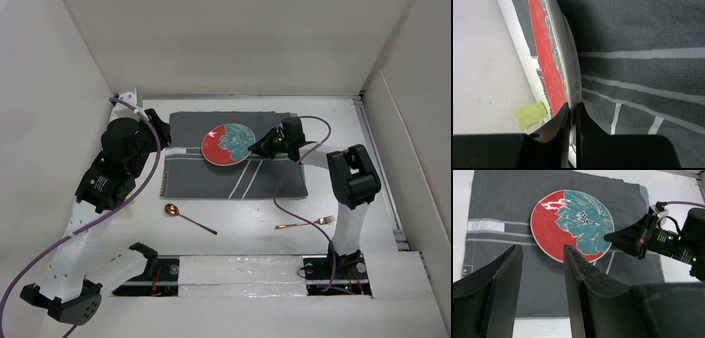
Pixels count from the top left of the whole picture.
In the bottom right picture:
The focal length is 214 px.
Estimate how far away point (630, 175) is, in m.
0.74
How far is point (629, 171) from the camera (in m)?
0.74
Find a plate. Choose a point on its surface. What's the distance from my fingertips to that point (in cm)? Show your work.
Where the fingertips would meet: pixel (541, 248), depth ≈ 14.9 cm
Plate: pixel (573, 224), depth ≈ 56.3 cm
Forward = object depth - fingertip depth = 56.3 - 14.9 = 41.4 cm
Right of the fingertips ≈ 6.7 cm
Down from the fingertips ≈ -1.7 cm
Straight-line distance = sqrt(forward^2 + right^2 + down^2) = sqrt(41.4^2 + 6.7^2 + (-1.7)^2) = 42.0 cm
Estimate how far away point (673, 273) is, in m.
0.63
